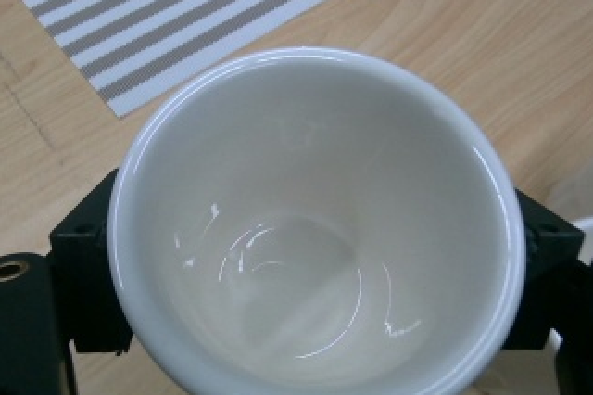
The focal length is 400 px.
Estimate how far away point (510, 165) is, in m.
0.222
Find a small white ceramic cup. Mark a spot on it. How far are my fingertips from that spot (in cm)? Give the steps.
Where the fingertips would meet: at (288, 183), depth ≈ 10.8 cm
Small white ceramic cup: at (317, 229), depth ≈ 11.0 cm
Ahead = object depth - fingertip depth = 11.0 - 10.8 = 0.2 cm
Right of the fingertips ≈ 0.8 cm
Down from the fingertips ≈ 1.2 cm
Total distance = sqrt(ahead^2 + right^2 + down^2) = sqrt(0.2^2 + 0.8^2 + 1.2^2) = 1.5 cm
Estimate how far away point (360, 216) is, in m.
0.103
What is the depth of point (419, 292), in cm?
8.9
